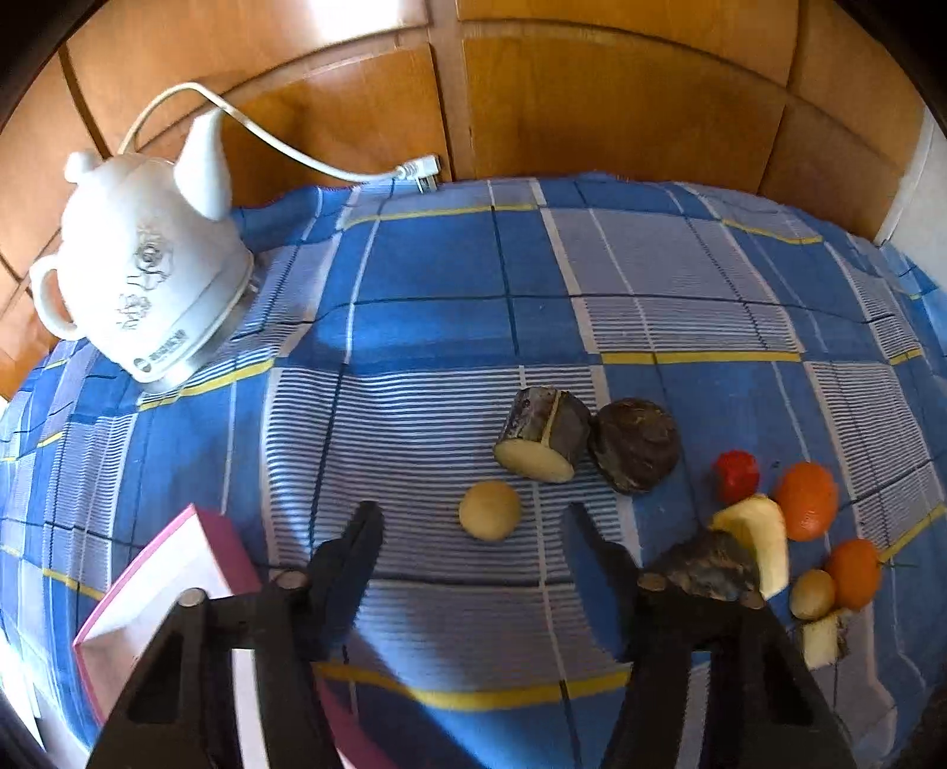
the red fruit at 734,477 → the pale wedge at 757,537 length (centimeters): 3.4
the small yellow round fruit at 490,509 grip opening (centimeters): 2.5
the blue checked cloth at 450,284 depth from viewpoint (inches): 8.5
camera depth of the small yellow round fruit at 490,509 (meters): 0.137
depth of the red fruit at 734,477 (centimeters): 13.1
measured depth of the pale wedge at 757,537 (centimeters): 10.5
